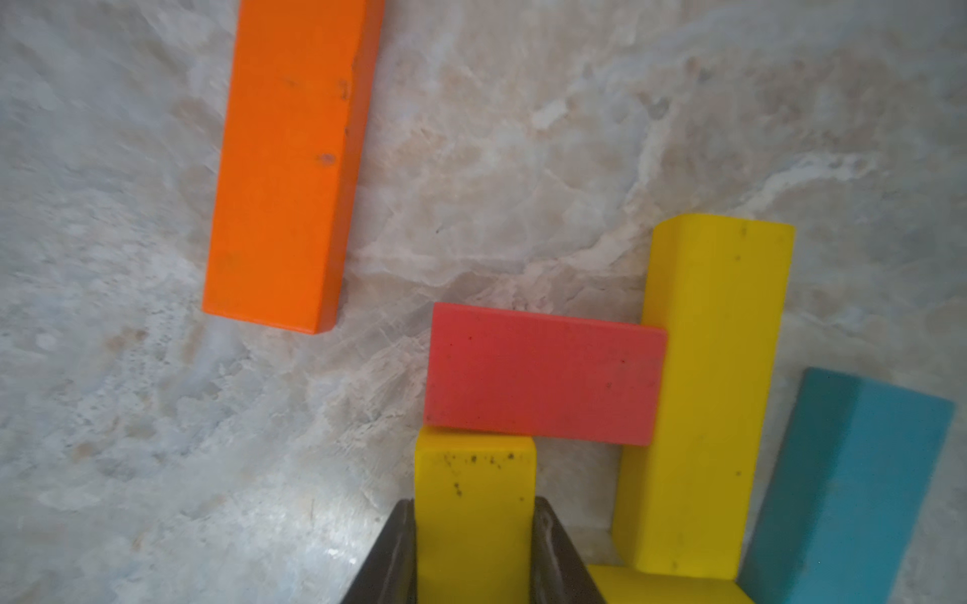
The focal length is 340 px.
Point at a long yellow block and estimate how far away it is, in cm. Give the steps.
Position in the image: (720, 260)
Edge pixels: (676, 574), (726, 217)
Size in pixels = √((726 - 676)² + (574 - 217)²) = 360 px
Physical size ≈ 9.2 cm
Depth = focal length × physical size / size in pixels = 340 × 9.2 / 360 = 8.7 cm
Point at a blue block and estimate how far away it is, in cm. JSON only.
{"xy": [864, 435], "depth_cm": 9.3}
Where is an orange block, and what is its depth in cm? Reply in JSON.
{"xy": [307, 45], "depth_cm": 8.1}
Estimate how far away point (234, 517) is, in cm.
10.3
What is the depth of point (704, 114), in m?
0.098
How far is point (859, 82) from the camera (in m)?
0.098
